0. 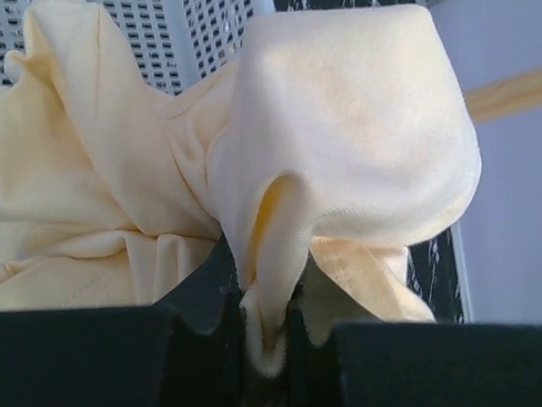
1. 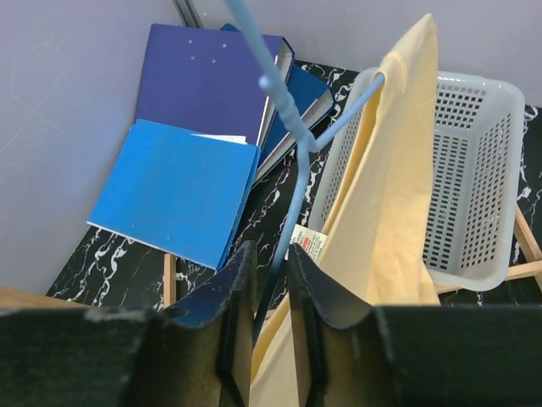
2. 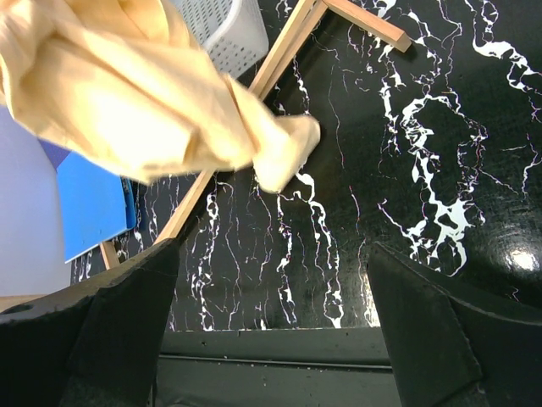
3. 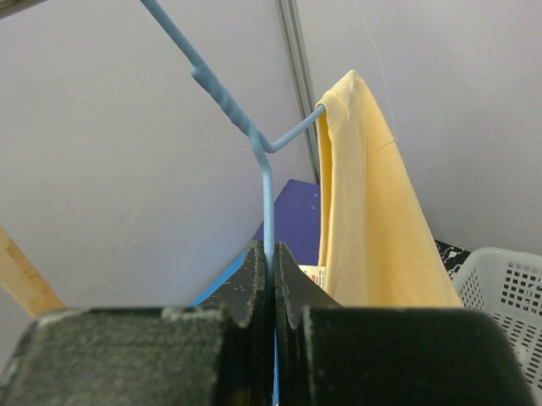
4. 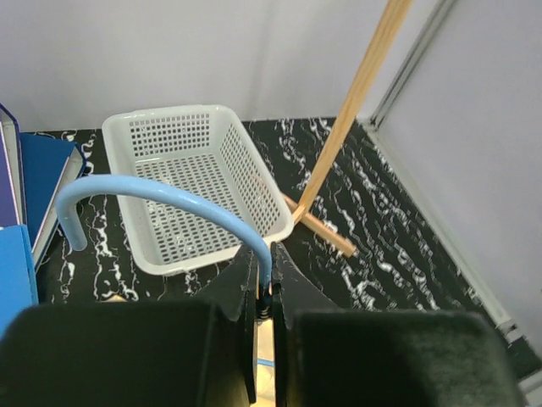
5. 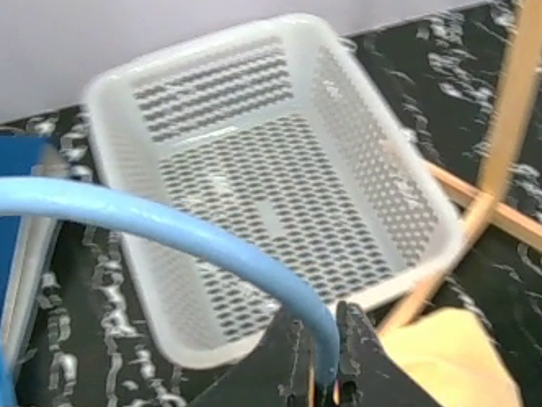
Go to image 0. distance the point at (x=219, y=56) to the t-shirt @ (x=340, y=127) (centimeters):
32.9
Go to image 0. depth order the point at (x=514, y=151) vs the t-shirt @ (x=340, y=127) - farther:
point at (x=514, y=151)
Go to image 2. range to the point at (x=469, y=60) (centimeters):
30.7
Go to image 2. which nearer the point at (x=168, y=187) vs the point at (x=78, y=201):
point at (x=168, y=187)
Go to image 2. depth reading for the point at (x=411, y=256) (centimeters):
31.7
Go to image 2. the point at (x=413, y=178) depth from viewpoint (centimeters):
32.5
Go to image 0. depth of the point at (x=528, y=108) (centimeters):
66.5
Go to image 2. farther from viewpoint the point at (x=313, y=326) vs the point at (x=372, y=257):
point at (x=313, y=326)
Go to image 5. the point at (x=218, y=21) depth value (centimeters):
77.1
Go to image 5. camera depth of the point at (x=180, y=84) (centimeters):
70.5
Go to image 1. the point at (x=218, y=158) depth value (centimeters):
64.1
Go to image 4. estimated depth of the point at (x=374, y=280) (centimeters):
66.6
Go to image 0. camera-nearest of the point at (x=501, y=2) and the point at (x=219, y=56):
point at (x=219, y=56)
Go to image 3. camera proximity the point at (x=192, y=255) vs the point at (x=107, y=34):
point at (x=107, y=34)
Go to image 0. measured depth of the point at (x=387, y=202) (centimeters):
9.6
